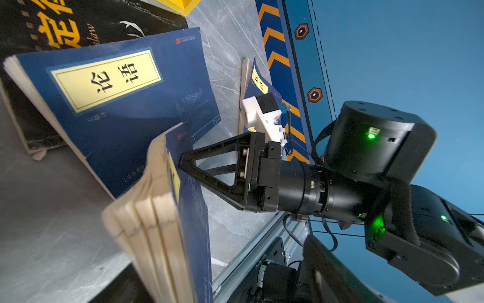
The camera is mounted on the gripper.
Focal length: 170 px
### State whether the yellow label at (91, 83) appears left or right of the gripper.
left

### Is the book at (113, 93) left or right of the gripper, and by how much? A rough figure will do.
11 cm left

### Along the gripper's forward direction, how far do the fingertips have left to the book at (113, 93)? A rough figure will do.
11 cm

### Approach-axis distance from fingertips to the yellow label at (91, 83), please. A rough figure will do.
10 cm

